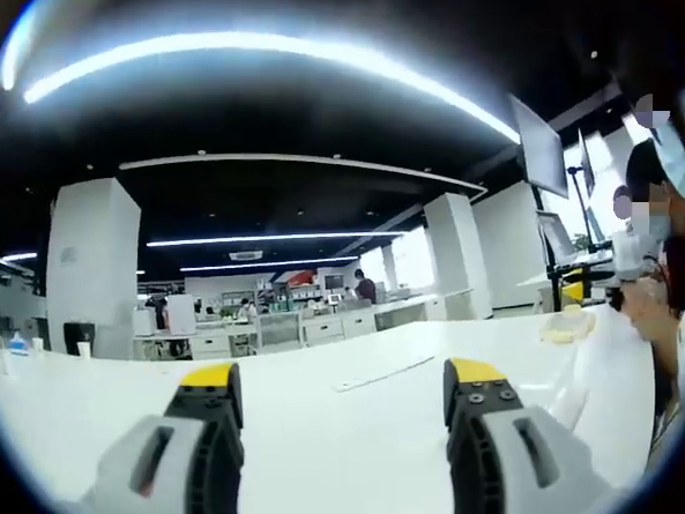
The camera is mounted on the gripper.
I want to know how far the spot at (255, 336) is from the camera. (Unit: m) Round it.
Approximately 2.11 m.
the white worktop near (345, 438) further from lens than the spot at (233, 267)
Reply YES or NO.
NO
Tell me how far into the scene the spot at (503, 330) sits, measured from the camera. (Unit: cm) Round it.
64 cm, roughly.
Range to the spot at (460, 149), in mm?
Somewhere near 3165 mm.
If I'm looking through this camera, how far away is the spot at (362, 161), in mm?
Around 3210 mm.
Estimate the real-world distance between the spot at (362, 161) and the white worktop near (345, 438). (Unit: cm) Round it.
Close to 335 cm.
